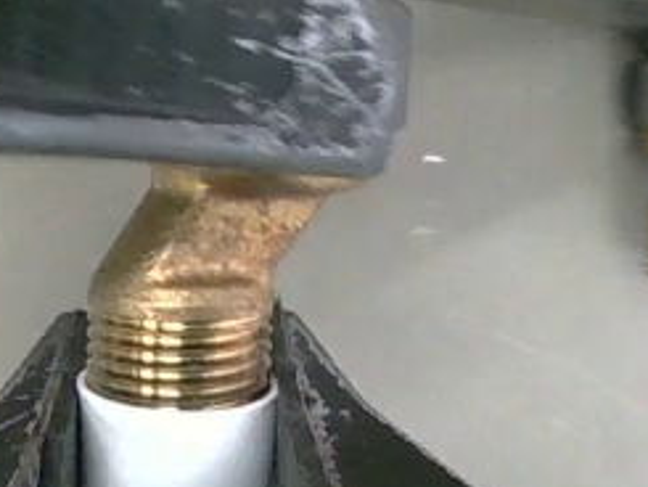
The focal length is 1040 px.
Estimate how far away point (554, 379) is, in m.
0.234
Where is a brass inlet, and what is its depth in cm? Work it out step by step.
Pixel: (181, 292)
Edge pixels: (115, 245), (270, 306)
Size in the image = √((270 - 115)² + (306 - 245)²) = 167 px
Real size ≈ 1.8 cm
Depth = focal length · real size / size in the image = 1040 · 1.8 / 167 = 11.2 cm
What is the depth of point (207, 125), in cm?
8.6
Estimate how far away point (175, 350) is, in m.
0.107
